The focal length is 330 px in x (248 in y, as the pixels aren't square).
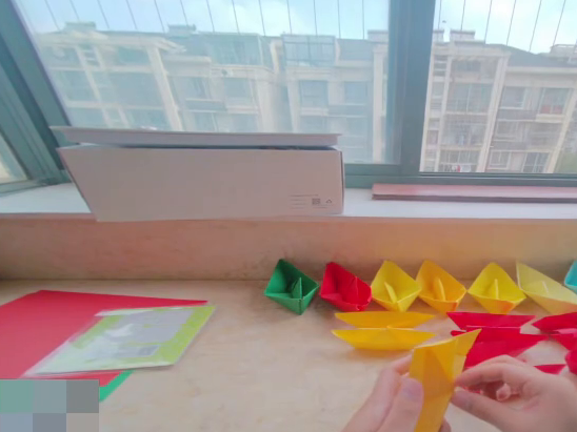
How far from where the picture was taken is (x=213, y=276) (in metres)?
0.678

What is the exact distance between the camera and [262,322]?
0.489m

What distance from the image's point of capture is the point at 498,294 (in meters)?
0.451

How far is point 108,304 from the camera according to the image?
599 millimetres

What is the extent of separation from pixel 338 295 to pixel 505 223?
332mm

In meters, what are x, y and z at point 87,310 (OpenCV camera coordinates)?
(-0.293, 0.194, 0.583)

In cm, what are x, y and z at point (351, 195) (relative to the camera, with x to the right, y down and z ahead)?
(12.2, -5.4, 66.9)

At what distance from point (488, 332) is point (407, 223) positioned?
0.880ft

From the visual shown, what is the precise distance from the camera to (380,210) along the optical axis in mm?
573

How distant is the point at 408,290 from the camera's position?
49.9cm

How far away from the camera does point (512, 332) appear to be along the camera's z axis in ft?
1.164

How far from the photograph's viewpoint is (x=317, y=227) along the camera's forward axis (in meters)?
0.581

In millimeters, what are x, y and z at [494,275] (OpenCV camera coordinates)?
(346, 127, 495)

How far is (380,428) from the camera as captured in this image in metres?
0.185
